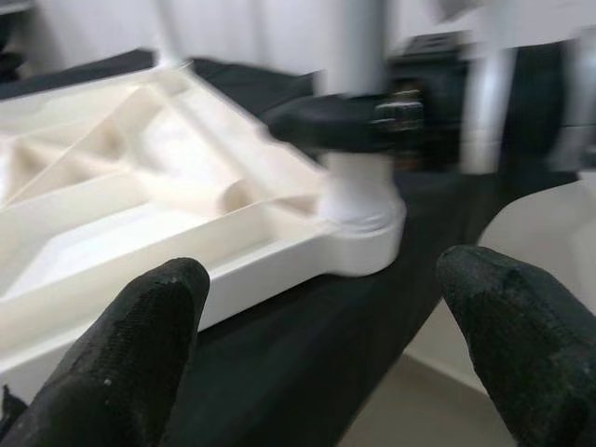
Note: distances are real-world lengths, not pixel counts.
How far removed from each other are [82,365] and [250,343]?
179mm

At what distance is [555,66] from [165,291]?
164 mm

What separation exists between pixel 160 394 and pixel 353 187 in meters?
0.183

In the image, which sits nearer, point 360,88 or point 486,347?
point 486,347

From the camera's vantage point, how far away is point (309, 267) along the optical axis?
0.259 meters

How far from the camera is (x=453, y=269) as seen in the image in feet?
0.309

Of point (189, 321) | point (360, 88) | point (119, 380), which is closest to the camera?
point (119, 380)

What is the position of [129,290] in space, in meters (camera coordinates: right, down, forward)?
(-0.035, 0.014, 0.078)

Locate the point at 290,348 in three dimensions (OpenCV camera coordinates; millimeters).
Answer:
(-7, 76, 229)

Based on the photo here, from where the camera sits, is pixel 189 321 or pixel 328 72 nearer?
pixel 189 321

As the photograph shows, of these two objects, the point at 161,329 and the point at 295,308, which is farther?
the point at 295,308

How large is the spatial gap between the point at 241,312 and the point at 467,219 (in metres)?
0.227

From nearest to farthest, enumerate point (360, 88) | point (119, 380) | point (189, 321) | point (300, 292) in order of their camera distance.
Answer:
1. point (119, 380)
2. point (189, 321)
3. point (360, 88)
4. point (300, 292)

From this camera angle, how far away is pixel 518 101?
0.154m

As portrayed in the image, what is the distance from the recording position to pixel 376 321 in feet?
0.882

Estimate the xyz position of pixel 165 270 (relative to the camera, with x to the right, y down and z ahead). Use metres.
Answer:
(-0.032, 0.011, 0.088)

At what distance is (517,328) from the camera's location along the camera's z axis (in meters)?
0.070

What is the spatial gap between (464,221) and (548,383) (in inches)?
11.96

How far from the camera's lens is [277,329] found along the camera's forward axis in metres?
0.239

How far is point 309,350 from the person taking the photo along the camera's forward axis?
23.0 centimetres

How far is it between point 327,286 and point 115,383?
0.210 metres

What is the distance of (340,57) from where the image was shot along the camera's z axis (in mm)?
184

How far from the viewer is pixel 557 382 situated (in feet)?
0.201
